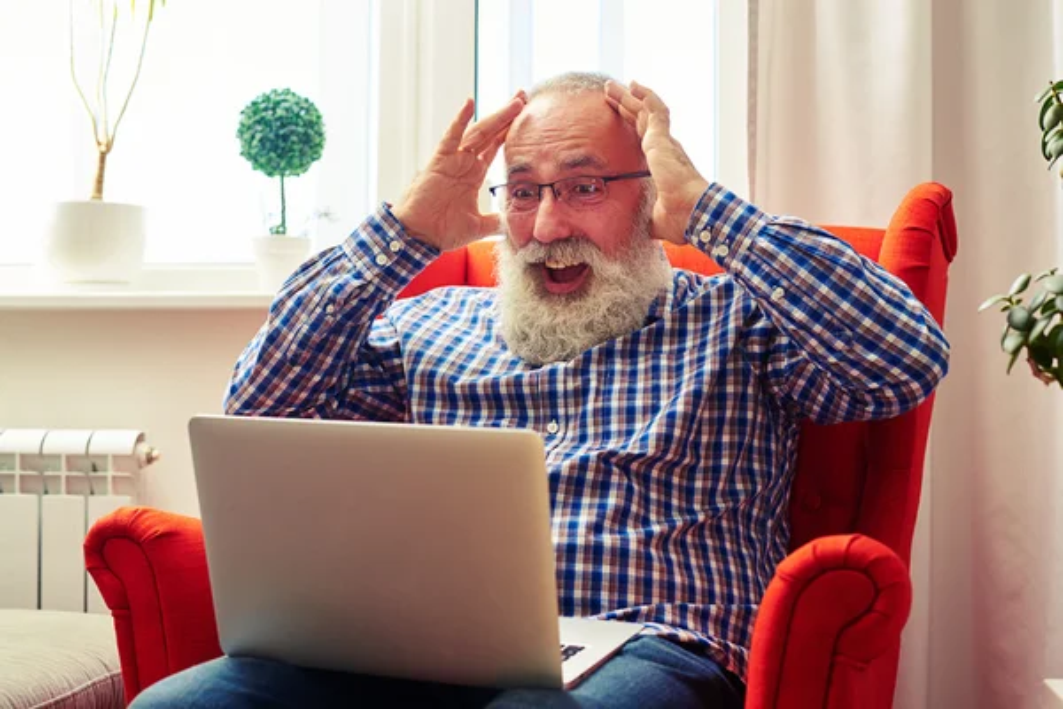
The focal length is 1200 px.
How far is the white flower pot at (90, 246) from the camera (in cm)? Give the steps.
Opposite edges: (48, 240), (145, 240)
Actual size ≈ 19.2 cm
Apparent size = 145 - 48 = 97 px
Distance = focal length · actual size / apparent size = 1200 · 19.2 / 97 = 237.5 cm
